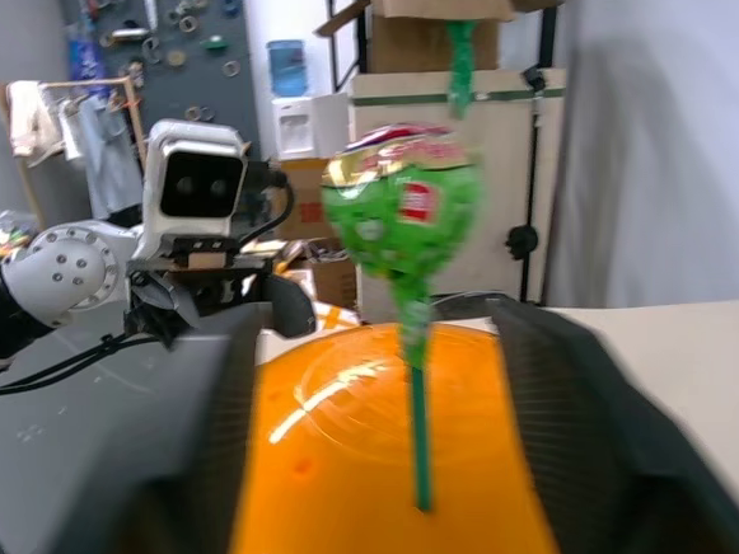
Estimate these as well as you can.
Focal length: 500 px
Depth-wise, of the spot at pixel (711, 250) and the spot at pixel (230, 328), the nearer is the spot at pixel (230, 328).
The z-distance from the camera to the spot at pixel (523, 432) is 3.6 in.
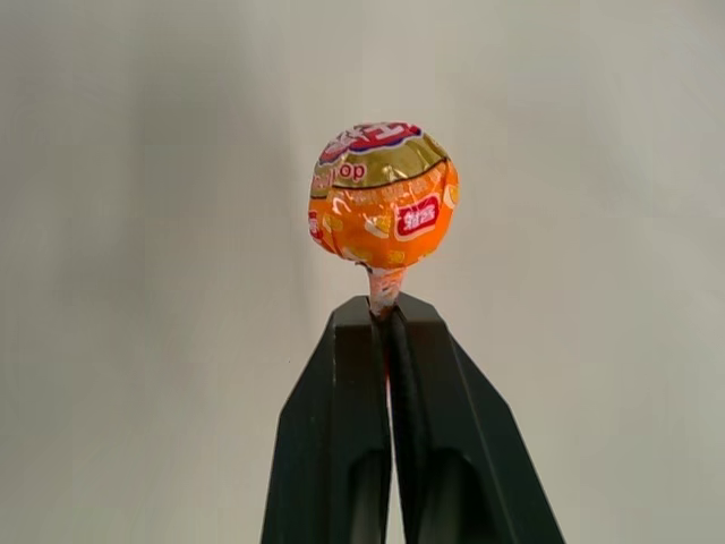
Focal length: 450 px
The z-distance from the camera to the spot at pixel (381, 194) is 3.1 in.
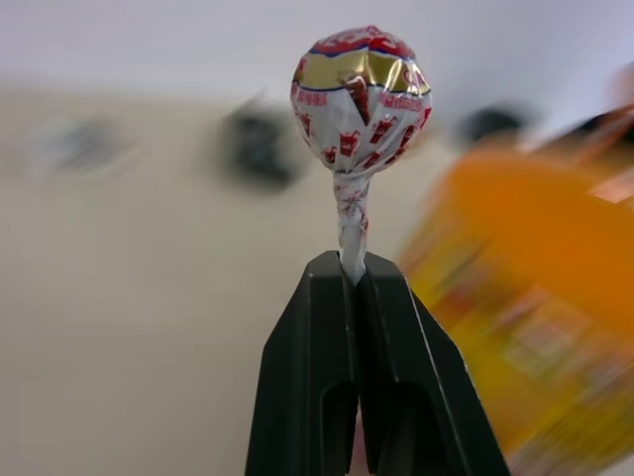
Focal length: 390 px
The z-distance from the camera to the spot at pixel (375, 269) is 3.1 in.
